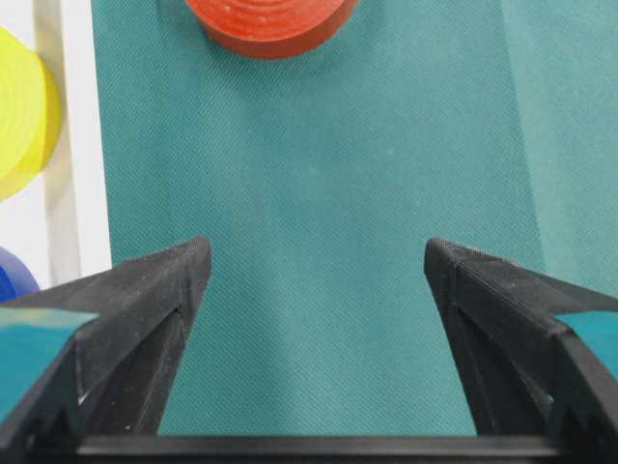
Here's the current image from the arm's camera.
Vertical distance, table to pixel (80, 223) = 4.2 centimeters
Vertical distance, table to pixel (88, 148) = 4.1 centimeters
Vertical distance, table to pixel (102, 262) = 4.0 centimeters
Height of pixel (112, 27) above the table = 0.0 centimeters
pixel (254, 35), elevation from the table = 1.8 centimeters
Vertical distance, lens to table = 23.7 centimeters
